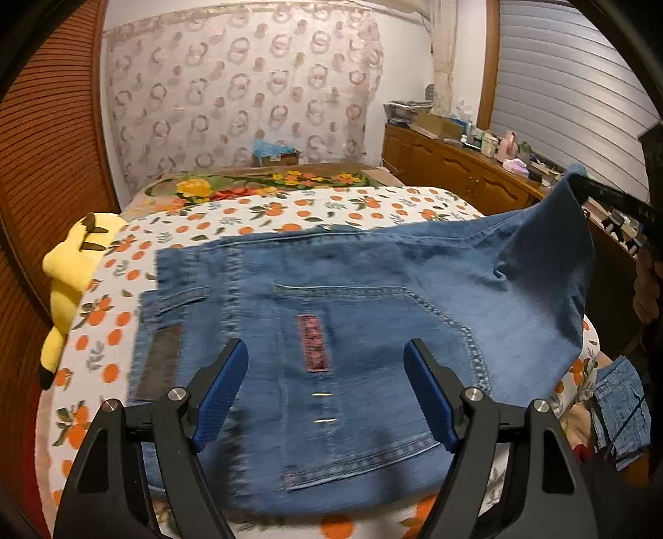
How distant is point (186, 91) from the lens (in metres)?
1.306

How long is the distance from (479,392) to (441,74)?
2.365 m

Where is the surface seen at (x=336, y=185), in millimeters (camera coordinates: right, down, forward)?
(57, -456, 1207)

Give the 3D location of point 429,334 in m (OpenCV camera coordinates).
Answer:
(0.085, 0.046, 0.195)

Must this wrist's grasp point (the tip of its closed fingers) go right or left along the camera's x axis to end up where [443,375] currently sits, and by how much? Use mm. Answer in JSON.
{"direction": "right", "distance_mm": 43}

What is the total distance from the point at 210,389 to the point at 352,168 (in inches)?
61.69

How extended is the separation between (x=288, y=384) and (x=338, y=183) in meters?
1.210

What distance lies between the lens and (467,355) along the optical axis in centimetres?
17.8

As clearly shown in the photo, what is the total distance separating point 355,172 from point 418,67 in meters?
1.471

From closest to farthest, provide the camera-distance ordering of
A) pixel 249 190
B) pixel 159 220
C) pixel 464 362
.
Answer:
pixel 464 362 < pixel 159 220 < pixel 249 190

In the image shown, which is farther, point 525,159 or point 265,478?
point 525,159

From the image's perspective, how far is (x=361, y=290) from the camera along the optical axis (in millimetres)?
218

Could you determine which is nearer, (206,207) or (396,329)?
(396,329)

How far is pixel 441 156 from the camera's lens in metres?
1.492

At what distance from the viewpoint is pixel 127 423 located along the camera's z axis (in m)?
0.053

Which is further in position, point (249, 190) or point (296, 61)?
point (296, 61)

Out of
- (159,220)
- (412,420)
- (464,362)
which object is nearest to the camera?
(412,420)

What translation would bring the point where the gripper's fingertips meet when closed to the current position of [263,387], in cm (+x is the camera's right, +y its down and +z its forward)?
(-3.8, 3.3, 1.6)

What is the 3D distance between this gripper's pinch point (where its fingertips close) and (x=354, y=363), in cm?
4.9

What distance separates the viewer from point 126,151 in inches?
54.67

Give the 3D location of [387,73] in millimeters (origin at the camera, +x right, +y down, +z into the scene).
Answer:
(535, -1766, 1634)

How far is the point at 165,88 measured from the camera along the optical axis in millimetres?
1218

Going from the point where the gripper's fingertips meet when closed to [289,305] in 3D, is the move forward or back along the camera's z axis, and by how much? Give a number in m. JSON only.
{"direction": "forward", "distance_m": 0.063}

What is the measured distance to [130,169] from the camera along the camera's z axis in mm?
1500

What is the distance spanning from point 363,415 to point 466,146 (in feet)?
6.238

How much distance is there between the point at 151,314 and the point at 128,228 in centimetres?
24.5

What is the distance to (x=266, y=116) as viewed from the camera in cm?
166.3
